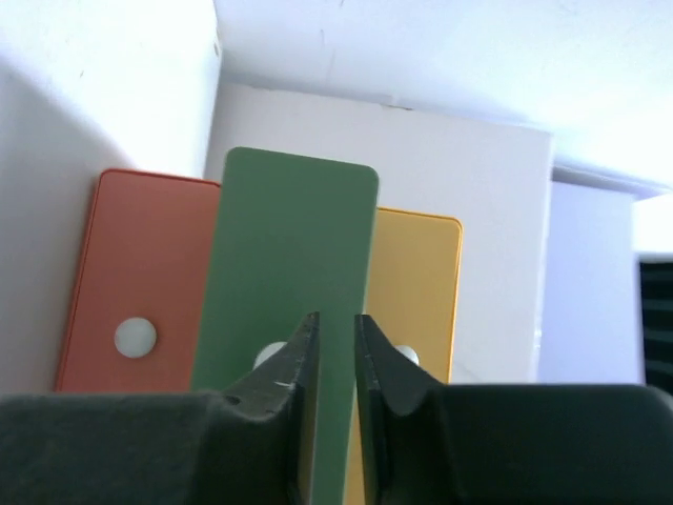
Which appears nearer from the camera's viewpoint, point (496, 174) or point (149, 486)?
point (149, 486)

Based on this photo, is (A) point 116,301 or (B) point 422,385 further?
(A) point 116,301

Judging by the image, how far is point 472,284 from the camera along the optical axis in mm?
674

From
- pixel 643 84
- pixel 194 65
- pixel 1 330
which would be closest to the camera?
pixel 1 330

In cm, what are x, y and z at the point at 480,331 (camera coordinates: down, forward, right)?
(12.4, 66.9, 22.5)

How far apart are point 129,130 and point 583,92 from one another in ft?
1.892

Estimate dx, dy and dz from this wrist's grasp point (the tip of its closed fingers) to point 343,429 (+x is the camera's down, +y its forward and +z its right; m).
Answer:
(0.052, 0.029, 0.003)

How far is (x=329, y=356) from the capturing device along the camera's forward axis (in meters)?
0.176

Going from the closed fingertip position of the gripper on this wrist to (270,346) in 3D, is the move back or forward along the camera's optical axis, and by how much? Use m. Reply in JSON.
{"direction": "forward", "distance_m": 0.021}

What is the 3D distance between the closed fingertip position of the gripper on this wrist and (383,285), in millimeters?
101

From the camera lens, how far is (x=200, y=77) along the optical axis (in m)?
0.462

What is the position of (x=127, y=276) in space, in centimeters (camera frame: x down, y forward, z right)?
(1.1, 22.8, -11.8)

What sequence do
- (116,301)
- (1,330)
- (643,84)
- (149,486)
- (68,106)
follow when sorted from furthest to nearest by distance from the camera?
(643,84)
(116,301)
(68,106)
(1,330)
(149,486)

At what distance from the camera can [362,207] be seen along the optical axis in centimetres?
17.9

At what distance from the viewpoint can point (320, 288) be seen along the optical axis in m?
0.177

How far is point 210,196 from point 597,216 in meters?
0.870

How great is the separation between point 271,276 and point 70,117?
5.16 inches

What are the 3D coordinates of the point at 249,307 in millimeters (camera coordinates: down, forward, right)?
(22, 174, -39)

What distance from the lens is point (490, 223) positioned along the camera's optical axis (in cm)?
68.3

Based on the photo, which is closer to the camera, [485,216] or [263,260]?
[263,260]

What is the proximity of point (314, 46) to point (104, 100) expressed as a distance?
1.281 feet

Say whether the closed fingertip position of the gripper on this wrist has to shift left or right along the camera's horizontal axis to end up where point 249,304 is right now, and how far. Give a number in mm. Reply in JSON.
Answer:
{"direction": "left", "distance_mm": 37}

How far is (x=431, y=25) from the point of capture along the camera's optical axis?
49.5cm

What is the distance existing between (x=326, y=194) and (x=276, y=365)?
99 mm

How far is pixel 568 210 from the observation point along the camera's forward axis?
843 mm

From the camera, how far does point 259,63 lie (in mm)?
607

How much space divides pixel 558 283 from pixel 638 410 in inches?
35.40
